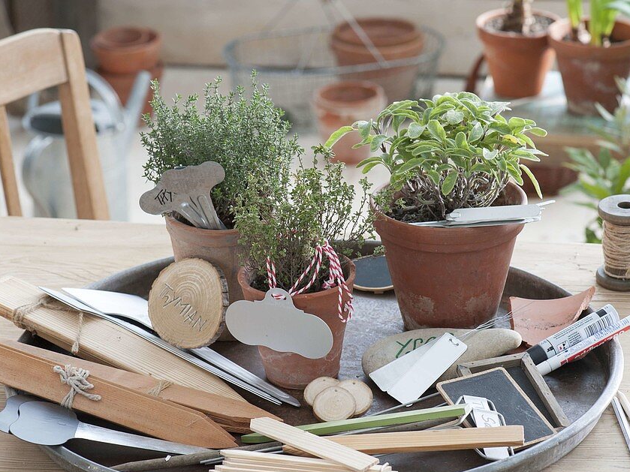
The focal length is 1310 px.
Q: how long is the green wooden stick seen at 372,421 actually, not in the image
[A] 0.391 m
[B] 0.205 m
A: B
Q: So how far is the wooden stake seen at 108,391 from the green wooden stick seen at 372,421?
[A] 0.243 m
[B] 0.112 m
A: A
Q: How wide is the green wooden stick seen at 372,421 from the gripper's point of view (metres)?
A: 0.009 m
Q: The bundle of wooden slats seen at 93,336 and the round metal tray seen at 412,468: distance?
[A] 0.348 m
[B] 0.163 m
A: A
Q: What depth does the camera see the bundle of wooden slats seen at 93,336 at?
[A] 2.871 m
[B] 1.924 m
[C] 1.289 m
[D] 4.284 m
A: C
